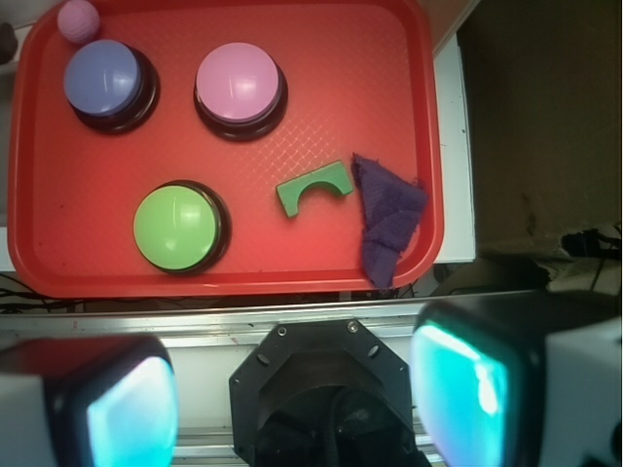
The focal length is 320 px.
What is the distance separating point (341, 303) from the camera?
0.291 m

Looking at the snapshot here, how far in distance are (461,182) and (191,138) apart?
264 mm

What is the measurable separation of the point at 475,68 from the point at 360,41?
0.123 meters

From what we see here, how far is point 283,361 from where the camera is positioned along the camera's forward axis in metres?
0.261

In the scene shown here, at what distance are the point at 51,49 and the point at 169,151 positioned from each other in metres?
0.176

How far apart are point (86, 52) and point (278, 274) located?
267 millimetres

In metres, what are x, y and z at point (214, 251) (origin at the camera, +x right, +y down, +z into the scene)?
(-0.070, 0.011, 0.276)

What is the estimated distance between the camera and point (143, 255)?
0.883ft

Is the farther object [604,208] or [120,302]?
[120,302]

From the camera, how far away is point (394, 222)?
11.11 inches

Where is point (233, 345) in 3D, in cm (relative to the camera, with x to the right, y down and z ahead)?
(-5.6, 9.6, 28.3)

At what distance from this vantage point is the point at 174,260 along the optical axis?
0.866 ft

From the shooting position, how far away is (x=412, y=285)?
302 millimetres

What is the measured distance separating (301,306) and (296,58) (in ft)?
0.772

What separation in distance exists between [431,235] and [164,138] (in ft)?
0.867

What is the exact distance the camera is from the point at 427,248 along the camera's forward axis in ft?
0.948

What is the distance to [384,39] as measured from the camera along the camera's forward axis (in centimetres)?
30.8

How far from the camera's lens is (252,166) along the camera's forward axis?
29.8 cm

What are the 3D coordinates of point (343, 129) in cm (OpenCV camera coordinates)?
(4.5, -10.2, 30.2)

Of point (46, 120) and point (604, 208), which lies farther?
point (46, 120)
